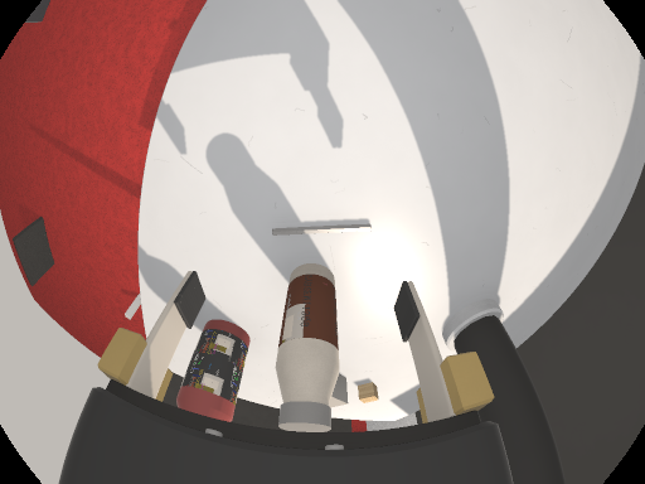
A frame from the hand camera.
I need to know: is the point at (311, 266) nearer the camera than the bottle near (308, 351) is?
A) No
B) Yes
A
Which has the lower depth value, the point at (518, 117) or the cube near (368, 392)?
A) the point at (518, 117)
B) the cube near (368, 392)
A
Between the point at (493, 299) and the point at (137, 135), what's closest to the camera?
A) the point at (137, 135)
B) the point at (493, 299)
B
The point at (450, 305) is how far from the camera?
A) 0.235 meters
B) 0.154 meters
A
Is the point at (406, 101) more distant from the camera than 0.06 meters?
A) No
B) Yes
B
What is the depth value of the point at (352, 121)?
A) 0.245 meters
B) 0.140 meters
B
